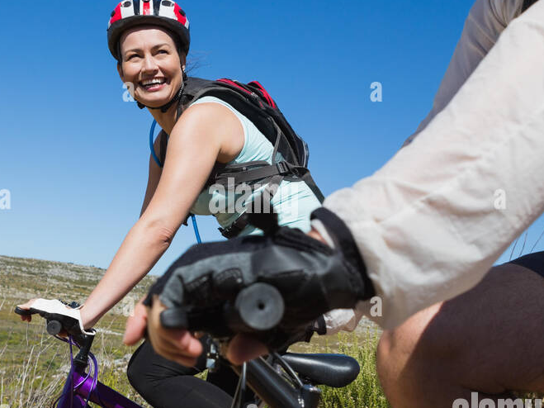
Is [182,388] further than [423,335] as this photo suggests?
Yes

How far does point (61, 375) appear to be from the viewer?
4.40m

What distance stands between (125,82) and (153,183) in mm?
514

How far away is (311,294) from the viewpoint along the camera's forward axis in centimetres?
84

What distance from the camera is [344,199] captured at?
34.1 inches

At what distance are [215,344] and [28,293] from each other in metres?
10.7

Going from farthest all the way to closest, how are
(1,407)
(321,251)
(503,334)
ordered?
1. (1,407)
2. (503,334)
3. (321,251)

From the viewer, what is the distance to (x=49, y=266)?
27.8 meters

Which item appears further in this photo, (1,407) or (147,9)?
(1,407)

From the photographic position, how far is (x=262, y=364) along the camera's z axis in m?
1.58

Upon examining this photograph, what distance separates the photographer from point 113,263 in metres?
2.44

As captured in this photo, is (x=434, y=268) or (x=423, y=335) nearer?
(x=434, y=268)

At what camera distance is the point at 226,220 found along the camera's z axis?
2.92 meters

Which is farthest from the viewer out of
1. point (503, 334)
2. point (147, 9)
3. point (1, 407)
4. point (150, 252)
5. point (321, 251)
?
point (1, 407)

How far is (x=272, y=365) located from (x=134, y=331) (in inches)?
27.3

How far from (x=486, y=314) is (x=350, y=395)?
2782mm

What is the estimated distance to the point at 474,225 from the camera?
0.87 m

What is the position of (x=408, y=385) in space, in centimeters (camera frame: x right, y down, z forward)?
(34, 45, 167)

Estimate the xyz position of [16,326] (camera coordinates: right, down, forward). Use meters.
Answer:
(-2.47, 1.19, 6.46)

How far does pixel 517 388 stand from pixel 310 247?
0.95 m

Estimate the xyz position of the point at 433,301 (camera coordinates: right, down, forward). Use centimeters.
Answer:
(21, 13, 88)

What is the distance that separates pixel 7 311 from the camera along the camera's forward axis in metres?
6.94

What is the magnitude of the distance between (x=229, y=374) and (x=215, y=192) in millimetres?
763
